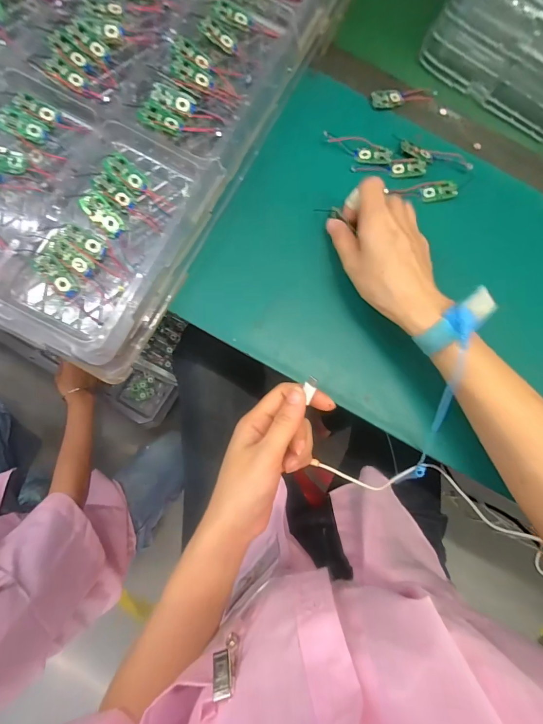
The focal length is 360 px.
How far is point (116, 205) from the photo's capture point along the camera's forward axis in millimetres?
306

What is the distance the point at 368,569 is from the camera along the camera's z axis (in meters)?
0.374

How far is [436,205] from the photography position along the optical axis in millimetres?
372

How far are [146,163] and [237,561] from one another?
0.343 m

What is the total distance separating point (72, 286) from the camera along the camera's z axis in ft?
0.970

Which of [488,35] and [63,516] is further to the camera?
[63,516]

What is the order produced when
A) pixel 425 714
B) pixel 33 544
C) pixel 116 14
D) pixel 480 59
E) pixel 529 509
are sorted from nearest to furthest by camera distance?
pixel 425 714, pixel 529 509, pixel 116 14, pixel 480 59, pixel 33 544

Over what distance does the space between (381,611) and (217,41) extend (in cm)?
49.1

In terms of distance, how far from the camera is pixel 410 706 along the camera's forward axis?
0.606 ft

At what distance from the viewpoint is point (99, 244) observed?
30.1 cm

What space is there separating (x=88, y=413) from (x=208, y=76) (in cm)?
58.7

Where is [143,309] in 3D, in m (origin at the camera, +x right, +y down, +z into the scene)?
(-0.107, -0.044, 0.301)

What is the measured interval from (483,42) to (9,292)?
49.6 cm

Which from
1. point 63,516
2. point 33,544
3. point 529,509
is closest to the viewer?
point 529,509

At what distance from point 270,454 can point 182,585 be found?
0.398 feet

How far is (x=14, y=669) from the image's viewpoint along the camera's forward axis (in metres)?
0.436

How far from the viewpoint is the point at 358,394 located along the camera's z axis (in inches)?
13.47

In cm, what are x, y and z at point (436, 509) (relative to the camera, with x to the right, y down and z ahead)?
(23.8, 21.3, 52.2)

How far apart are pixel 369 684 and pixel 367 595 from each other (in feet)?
0.224

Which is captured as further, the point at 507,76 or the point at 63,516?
the point at 63,516

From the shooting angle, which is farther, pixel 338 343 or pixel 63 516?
pixel 63 516

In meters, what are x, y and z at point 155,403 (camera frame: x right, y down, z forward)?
(-0.260, 0.093, 0.813)

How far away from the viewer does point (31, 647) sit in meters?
0.462
